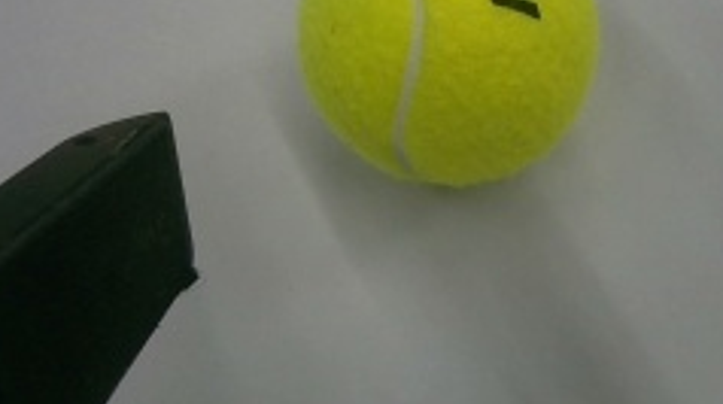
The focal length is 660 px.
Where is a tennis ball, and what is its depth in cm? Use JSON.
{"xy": [448, 19], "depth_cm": 12.0}
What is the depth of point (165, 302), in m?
0.083
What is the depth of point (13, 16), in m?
0.194
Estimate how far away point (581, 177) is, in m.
0.172
